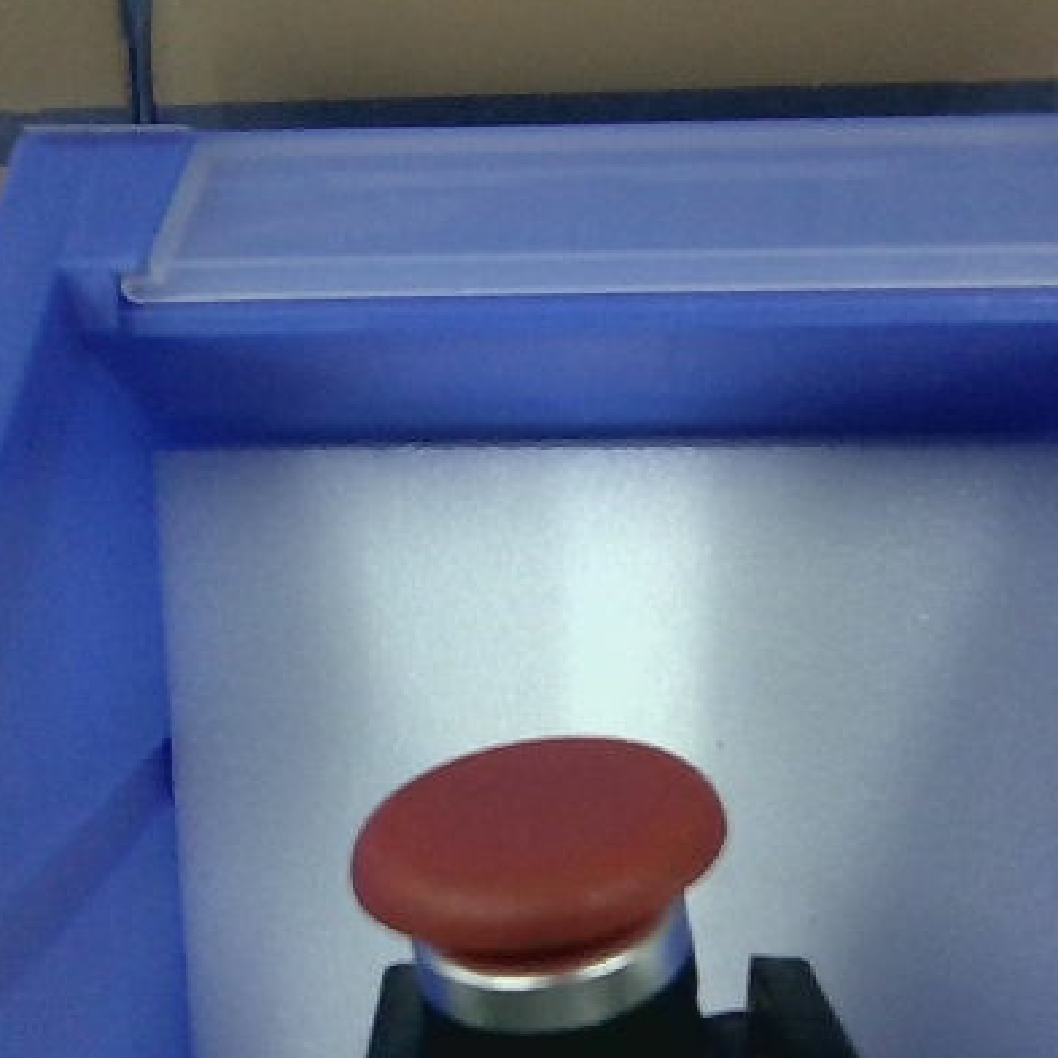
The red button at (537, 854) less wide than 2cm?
no
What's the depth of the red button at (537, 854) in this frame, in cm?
12.9cm
